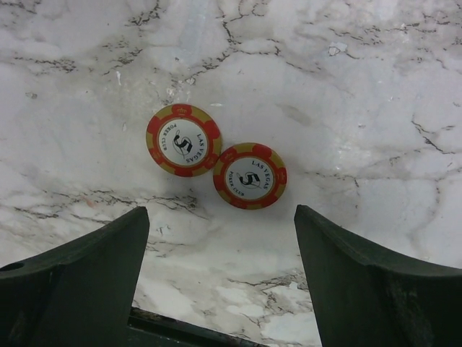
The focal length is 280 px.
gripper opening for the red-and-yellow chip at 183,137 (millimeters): 40
